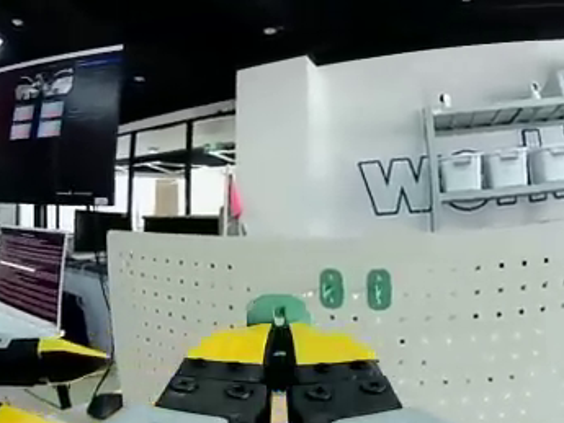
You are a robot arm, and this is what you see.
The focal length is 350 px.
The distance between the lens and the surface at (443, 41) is 256 cm.
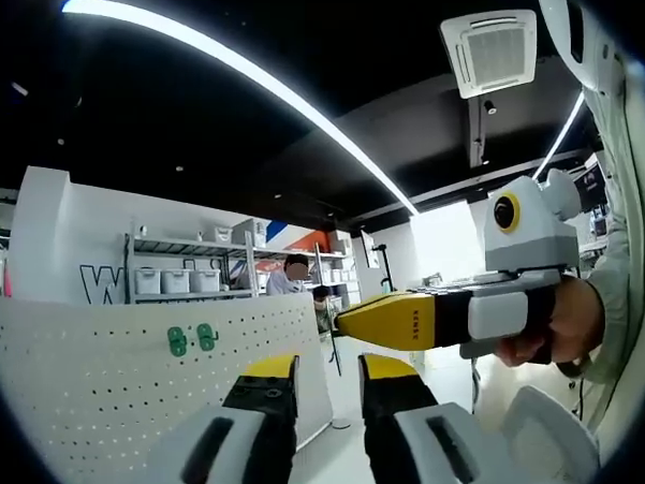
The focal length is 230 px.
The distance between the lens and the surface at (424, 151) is 331 cm.
